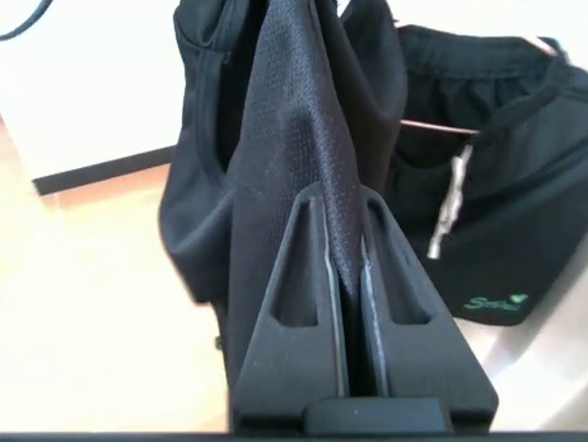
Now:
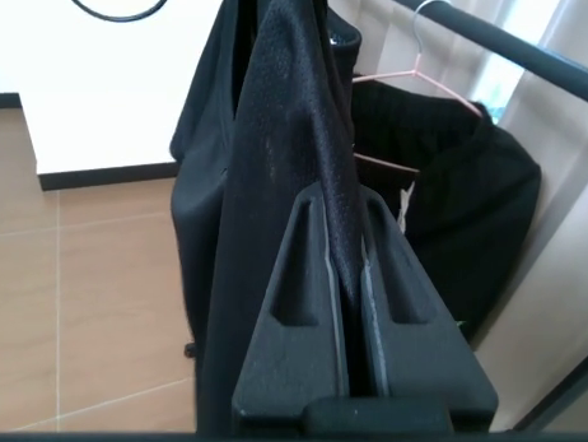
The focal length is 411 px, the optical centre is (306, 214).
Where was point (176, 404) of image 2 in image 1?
[213, 403]
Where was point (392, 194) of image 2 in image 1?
[443, 162]
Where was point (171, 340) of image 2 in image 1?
[198, 334]
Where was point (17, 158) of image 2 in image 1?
[5, 165]
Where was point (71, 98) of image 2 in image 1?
[50, 93]
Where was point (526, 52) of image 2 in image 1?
out of view
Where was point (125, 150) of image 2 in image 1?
[117, 141]
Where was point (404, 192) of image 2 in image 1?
[457, 159]
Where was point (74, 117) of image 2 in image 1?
[57, 113]
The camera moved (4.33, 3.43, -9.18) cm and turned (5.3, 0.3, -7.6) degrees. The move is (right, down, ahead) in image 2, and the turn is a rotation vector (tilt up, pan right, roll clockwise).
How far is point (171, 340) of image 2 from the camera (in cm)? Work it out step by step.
Match in image 1: (198, 334)
Lens distortion: small
Corrected for the turn = (198, 334) rotated by (-5.3, -0.3, 7.6) degrees = (174, 360)
Disparity in y = 360 - 340 = 20 px
Pixels from centre = 360 - 214 = 146 px
Depth = (focal length * move down - pixels from centre * move ahead) / disparity = (411 * 3.43 - 146 * (-9.18)) / 20 = (1409.73 - (-1340.28)) / 20 = 2750.01 / 20 = 137.5 cm
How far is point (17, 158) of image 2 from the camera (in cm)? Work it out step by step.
Match in image 1: (5, 165)
Lens distortion: small
Corrected for the turn = (5, 165) rotated by (-5.3, -0.3, 7.6) degrees = (12, 164)
Disparity in y = 164 - 158 = 6 px, too small to triangulate
Depth by eye ≈ 194.4 cm
